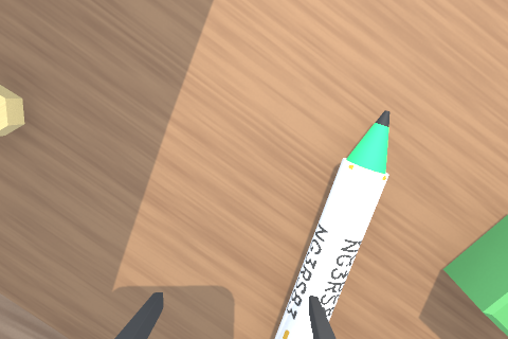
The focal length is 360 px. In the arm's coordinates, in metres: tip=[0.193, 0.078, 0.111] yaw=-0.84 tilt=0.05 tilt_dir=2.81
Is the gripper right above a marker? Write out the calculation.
Marker: pixel (331, 251)
Going straight down, the gripper lands at: (245, 264)
Gap right in the picture ≈ 0.030 m
Gap up in the picture ≈ 0.014 m
Picture right, in the arm's axes = (cos(yaw), sin(yaw)) = (cos(-0.84), sin(-0.84)) = (0.667, -0.745)
Picture up, in the arm's axes = (-sin(yaw), cos(yaw)) = (0.745, 0.667)
Move = gap right × picture right + gap up × picture up = 0.030 × (0.667, -0.745) + 0.014 × (0.745, 0.667) = (0.030, -0.013) m
New position = tip + move = (0.193, 0.078) + (0.030, -0.013) = (0.223, 0.065) m
Length of the move = √(0.030² + (-0.013)²) = 0.033 m
Lined up (within 0.02 m)? 0.033 ≥ 0.02, so no
